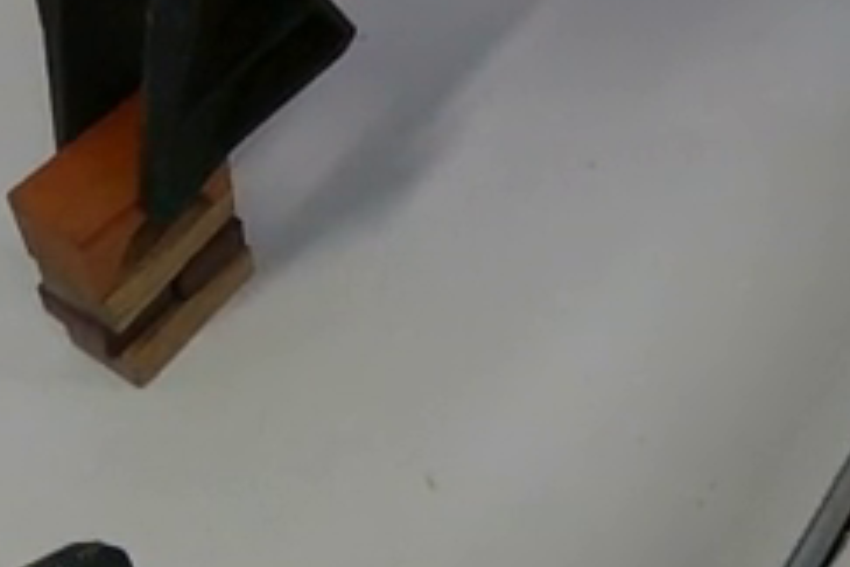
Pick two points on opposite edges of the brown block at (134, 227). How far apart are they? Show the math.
Real size ≈ 4.9 cm
Endpoints: (52, 157), (180, 267)
Size in the image = √((180 - 52)² + (267 - 157)²) = 169 px
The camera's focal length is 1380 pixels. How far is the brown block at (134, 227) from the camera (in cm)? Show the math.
Distance from the camera = focal length × real size / size in the image = 1380 × 4.9 / 169 = 40.0 cm
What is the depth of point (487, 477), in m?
0.447
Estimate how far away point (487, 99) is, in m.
0.523
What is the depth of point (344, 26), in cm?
39.3
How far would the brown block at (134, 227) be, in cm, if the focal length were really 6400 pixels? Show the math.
Distance from the camera = focal length × real size / size in the image = 6400 × 4.9 / 169 = 185.6 cm
